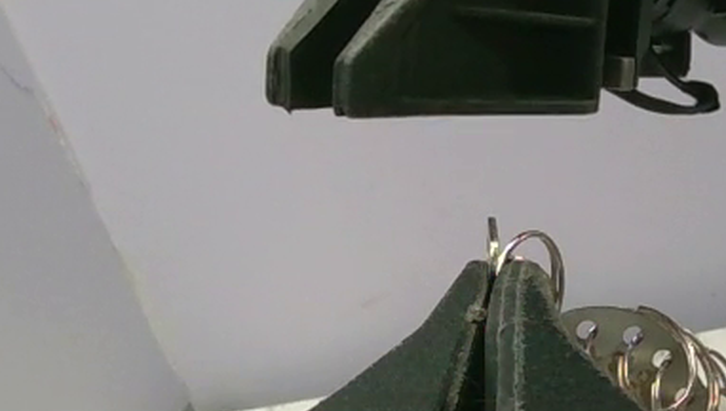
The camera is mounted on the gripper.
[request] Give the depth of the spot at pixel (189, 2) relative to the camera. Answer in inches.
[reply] 33.5 inches
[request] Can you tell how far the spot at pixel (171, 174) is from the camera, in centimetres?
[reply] 93.5 centimetres
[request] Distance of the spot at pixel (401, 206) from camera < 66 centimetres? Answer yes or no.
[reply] No
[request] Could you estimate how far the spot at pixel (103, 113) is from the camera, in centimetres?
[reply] 93.2 centimetres
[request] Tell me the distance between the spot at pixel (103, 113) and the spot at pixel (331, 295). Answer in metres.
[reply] 0.305 metres
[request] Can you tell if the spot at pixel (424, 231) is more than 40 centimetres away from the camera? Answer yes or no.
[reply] Yes
